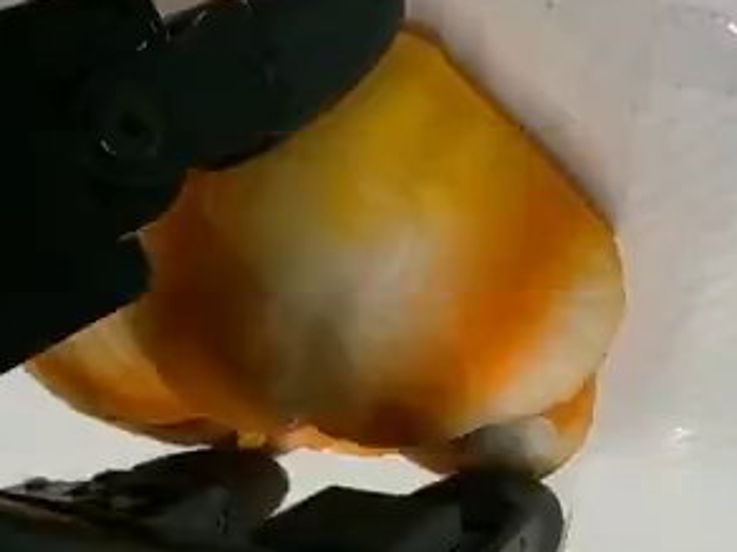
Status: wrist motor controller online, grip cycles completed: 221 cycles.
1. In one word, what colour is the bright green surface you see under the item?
White
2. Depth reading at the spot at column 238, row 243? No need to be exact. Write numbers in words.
Fourteen centimetres
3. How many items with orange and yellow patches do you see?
I see one.
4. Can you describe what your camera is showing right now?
I see a soft-looking item with blurry orange, yellow and whitish patches lying on a pale surface. Black parts that look like my gripper cover the upper left and the bottom of the view. I can't tell for certain what the item is.
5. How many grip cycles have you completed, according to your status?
221 cycles
